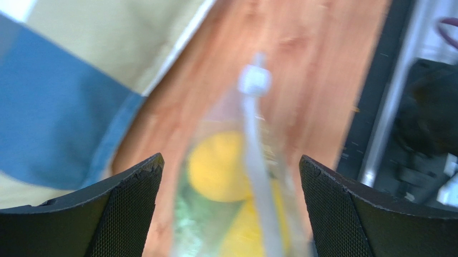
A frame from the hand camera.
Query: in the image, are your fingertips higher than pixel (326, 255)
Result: Yes.
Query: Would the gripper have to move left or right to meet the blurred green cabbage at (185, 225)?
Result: The blurred green cabbage at (185, 225)? left.
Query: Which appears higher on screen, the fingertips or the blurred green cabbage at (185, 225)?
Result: In the image, the fingertips appear higher than the blurred green cabbage at (185, 225).
